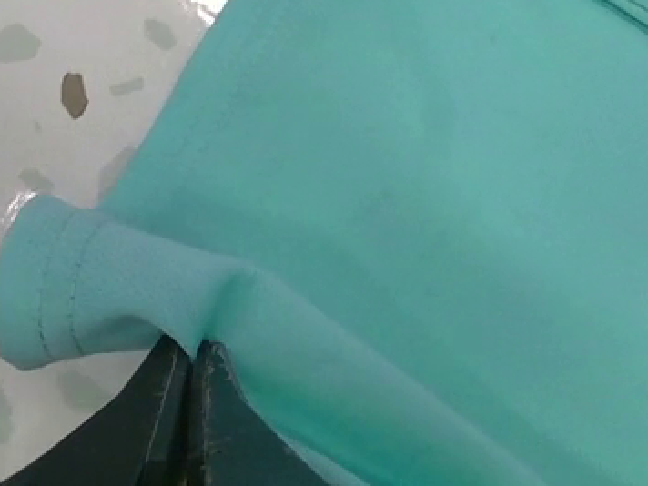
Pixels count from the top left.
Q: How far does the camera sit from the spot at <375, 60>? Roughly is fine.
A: around 21 cm
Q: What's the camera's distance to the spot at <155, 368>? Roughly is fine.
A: around 12 cm
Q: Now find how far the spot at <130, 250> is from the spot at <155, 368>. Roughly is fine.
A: around 4 cm
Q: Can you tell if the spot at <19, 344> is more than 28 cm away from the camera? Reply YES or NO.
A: NO
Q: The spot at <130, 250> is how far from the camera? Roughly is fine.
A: around 15 cm
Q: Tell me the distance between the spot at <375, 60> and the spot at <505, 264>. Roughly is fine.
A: around 7 cm
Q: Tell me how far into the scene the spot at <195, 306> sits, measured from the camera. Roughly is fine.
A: around 15 cm
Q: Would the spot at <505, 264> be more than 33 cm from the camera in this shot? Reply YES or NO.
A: NO
